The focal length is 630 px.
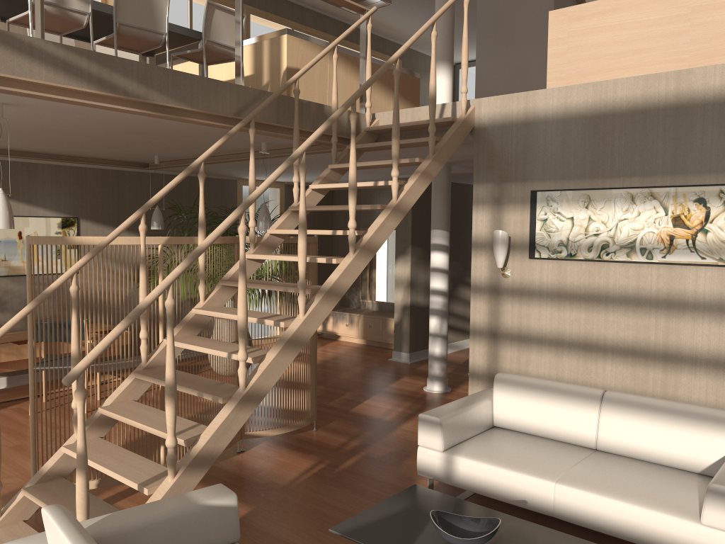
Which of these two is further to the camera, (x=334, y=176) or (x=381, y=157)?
(x=381, y=157)

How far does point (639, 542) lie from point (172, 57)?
482 cm

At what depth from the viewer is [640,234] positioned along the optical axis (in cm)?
402

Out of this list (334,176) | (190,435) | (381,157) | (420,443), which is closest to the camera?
(190,435)

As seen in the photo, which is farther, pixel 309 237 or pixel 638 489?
pixel 309 237

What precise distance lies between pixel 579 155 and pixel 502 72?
15.5ft

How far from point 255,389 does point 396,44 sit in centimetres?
944

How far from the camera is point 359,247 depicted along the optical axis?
384cm

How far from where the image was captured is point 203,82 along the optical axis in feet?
13.7

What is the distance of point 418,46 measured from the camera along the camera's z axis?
11.6 metres

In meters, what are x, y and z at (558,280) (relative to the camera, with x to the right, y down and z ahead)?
(1.38, 0.06, 4.40)

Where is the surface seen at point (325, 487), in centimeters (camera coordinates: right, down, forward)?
(-25, 142, 414)

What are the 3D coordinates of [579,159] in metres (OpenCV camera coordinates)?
(1.48, -0.76, 4.27)

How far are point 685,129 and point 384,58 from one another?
312 inches

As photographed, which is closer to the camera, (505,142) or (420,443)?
(420,443)

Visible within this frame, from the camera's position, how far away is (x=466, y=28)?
4651 millimetres

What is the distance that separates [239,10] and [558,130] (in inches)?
93.3

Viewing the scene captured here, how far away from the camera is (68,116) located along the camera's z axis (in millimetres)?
4456

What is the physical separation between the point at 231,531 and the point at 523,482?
1.64 m

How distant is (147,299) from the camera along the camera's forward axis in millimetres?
2762

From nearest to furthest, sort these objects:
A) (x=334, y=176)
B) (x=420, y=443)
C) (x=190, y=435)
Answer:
(x=190, y=435), (x=420, y=443), (x=334, y=176)

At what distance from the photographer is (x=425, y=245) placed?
8.22 m

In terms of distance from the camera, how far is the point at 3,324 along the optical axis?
652 cm
